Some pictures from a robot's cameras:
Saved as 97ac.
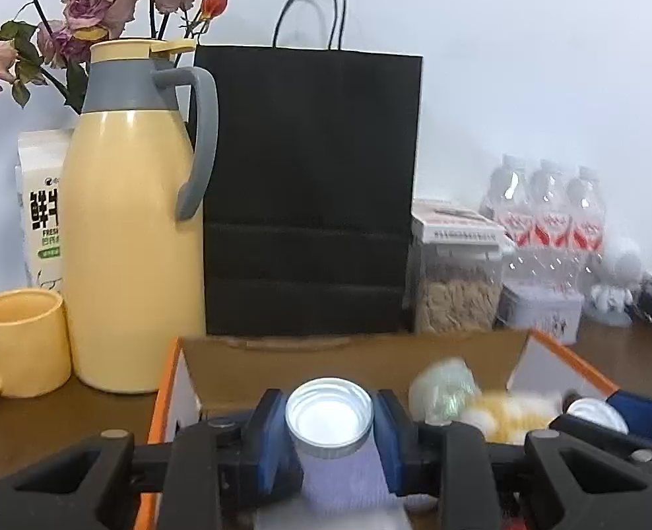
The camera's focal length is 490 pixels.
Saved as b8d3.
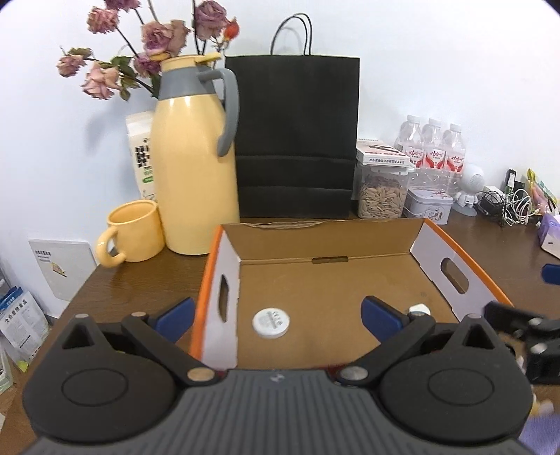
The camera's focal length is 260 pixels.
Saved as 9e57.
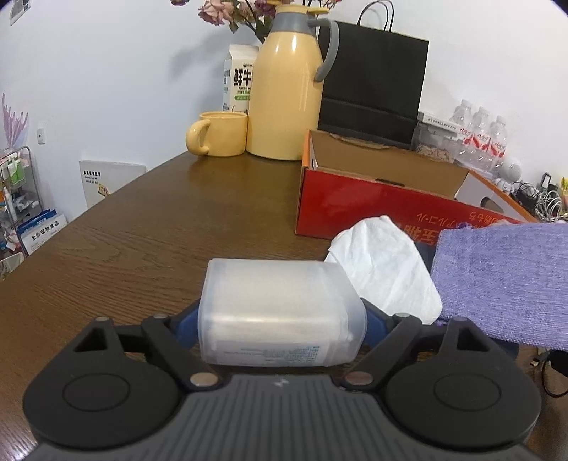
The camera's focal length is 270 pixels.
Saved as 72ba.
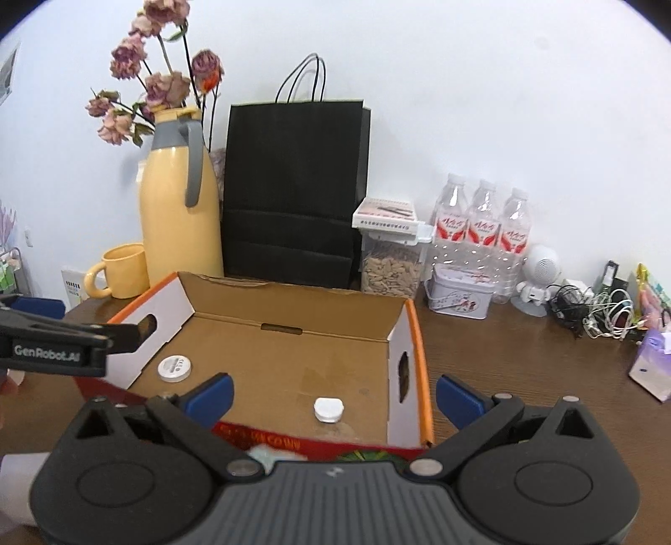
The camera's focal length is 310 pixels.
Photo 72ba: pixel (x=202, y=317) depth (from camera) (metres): 0.434
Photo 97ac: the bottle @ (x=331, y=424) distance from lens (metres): 0.127
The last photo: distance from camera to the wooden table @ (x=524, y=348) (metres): 0.426
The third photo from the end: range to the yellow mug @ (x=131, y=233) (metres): 0.374
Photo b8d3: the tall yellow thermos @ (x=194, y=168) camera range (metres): 0.354
